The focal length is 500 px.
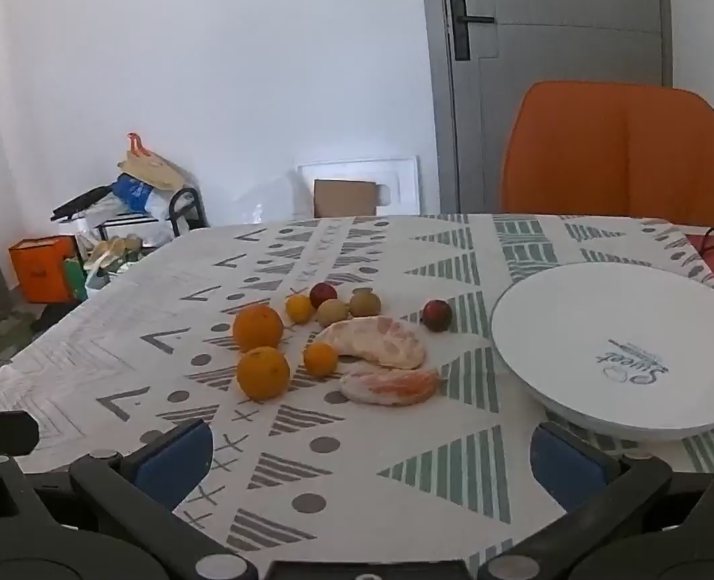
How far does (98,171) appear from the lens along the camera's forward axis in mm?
2079

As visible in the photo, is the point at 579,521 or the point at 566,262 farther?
the point at 566,262

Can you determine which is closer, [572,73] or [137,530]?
[137,530]

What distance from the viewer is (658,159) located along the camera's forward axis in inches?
29.13

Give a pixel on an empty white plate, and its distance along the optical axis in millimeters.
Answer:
(632, 352), 327 millimeters

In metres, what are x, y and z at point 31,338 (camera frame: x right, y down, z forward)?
(-1.551, 0.216, 2.006)

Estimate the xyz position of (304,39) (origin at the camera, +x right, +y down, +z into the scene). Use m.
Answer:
(-0.195, -0.918, 1.659)

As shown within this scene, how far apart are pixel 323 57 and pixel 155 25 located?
0.746 meters

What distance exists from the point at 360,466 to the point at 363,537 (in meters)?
0.052

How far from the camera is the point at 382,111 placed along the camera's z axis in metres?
1.727

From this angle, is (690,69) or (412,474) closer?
(412,474)

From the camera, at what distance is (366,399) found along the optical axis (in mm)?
324

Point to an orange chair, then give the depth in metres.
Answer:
[625,155], 0.766 metres

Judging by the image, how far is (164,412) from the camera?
341mm

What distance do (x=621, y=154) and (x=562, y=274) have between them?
535 millimetres

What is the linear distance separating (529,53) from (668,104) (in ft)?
3.014

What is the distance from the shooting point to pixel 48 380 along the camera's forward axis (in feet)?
1.274

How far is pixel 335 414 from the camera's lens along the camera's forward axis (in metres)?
0.322

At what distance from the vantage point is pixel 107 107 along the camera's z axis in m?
1.925
